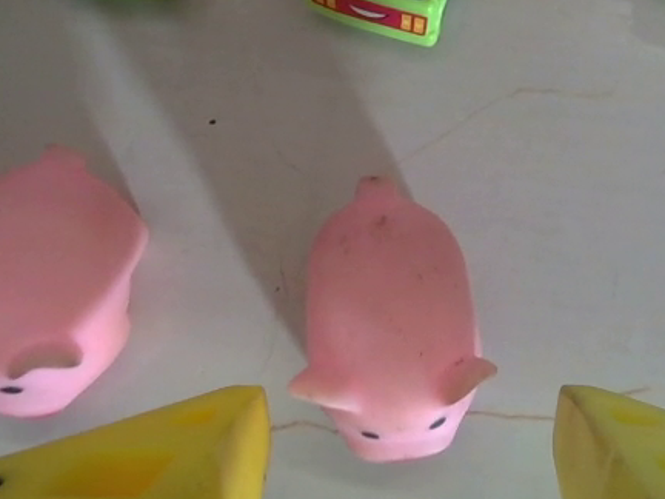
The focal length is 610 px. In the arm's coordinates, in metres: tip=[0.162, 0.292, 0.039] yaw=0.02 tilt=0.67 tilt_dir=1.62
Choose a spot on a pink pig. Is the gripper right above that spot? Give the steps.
Pink pig: at (387, 325)
Where the gripper would land: (415, 416)
Offset right in the image ~ -0.005 m
Offset up in the image ~ 0.014 m
Image right, in the arm's axes = (cos(yaw), sin(yaw)) = (cos(0.02), sin(0.02)) = (1.000, 0.020)
Image up, in the arm's axes = (-sin(yaw), cos(yaw)) = (-0.020, 1.000)
Move = offset right * image right + offset up * image up = -0.005 * (1.000, 0.020) + 0.014 * (-0.020, 1.000) = (-0.005, 0.014) m
Goal = tip + move = (0.162, 0.292) + (-0.005, 0.014) = (0.157, 0.306) m
Distance to move = sqrt((-0.005)**2 + 0.014**2) = 0.015 m
Lined up (within 0.02 m)? 0.015 < 0.02, so yes
